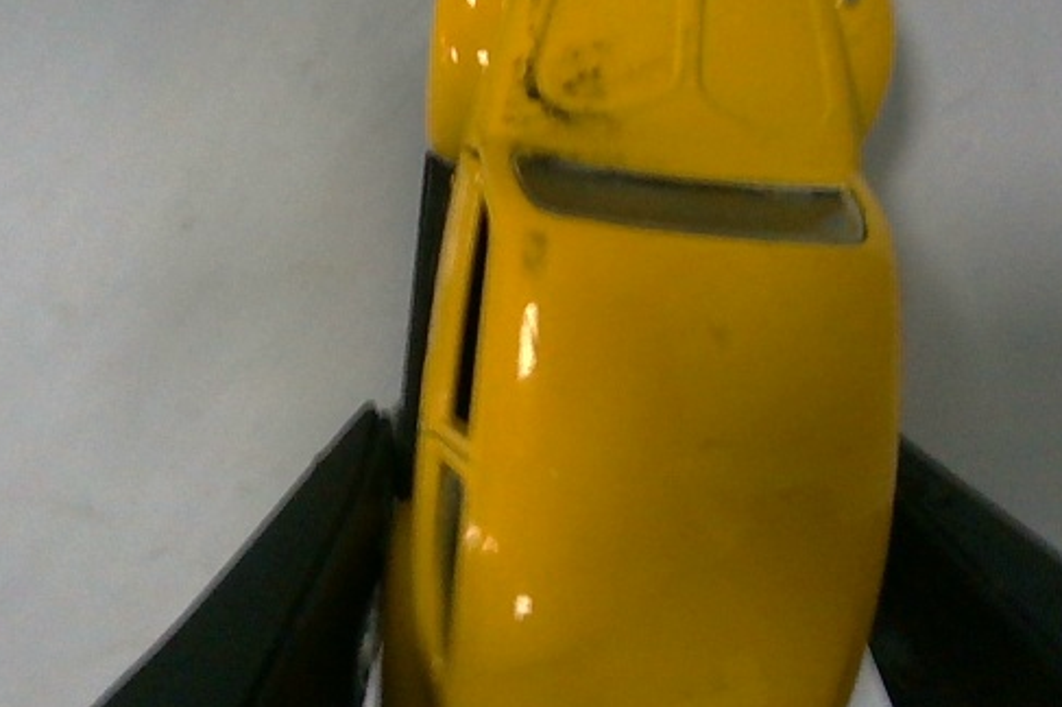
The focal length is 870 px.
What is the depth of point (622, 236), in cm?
7.1
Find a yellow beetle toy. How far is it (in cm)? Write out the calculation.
Location: (661, 308)
Edges: (437, 302), (898, 340)
Size in pixels = √((898 − 437)² + (340 − 302)²) = 463 px
Physical size ≈ 4.0 cm
Distance from the camera = focal length × physical size ÷ size in pixels = 870 × 4.0 ÷ 463 = 7.5 cm
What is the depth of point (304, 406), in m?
0.11
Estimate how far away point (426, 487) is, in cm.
7.7
